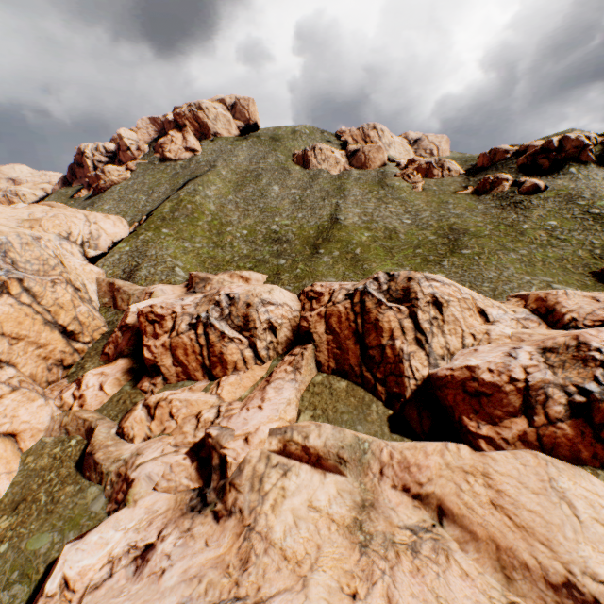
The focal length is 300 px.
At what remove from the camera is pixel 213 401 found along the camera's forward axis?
26.7 m

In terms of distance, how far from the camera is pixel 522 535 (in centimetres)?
1433

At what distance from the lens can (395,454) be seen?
19.8m

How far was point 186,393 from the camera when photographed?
28203mm

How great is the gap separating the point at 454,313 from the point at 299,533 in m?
20.9

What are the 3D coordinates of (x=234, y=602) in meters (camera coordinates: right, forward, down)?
(-2.68, 11.98, 11.93)

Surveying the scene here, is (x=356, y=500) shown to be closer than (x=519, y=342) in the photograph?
Yes

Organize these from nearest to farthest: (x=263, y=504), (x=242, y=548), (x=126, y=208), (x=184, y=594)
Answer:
1. (x=184, y=594)
2. (x=242, y=548)
3. (x=263, y=504)
4. (x=126, y=208)

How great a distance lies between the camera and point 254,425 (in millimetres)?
21938

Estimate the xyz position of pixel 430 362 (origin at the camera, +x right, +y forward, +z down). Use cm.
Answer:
(1060, 2484, 501)

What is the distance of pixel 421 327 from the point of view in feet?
84.7

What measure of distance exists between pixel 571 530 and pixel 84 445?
33.0 meters

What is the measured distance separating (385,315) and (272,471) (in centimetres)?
1546

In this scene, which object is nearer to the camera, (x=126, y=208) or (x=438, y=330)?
(x=438, y=330)

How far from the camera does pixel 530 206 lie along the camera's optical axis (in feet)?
161

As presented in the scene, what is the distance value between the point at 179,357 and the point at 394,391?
20648 millimetres

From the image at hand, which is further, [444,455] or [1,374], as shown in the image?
[1,374]

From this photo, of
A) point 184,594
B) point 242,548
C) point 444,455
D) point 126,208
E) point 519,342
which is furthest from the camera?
point 126,208

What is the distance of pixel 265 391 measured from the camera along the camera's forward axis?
26297 mm

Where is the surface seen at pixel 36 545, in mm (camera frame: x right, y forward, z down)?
(-16920, 19234, 15538)

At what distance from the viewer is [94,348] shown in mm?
36656

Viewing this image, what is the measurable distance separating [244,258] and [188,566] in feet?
141

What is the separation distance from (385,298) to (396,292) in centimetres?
122
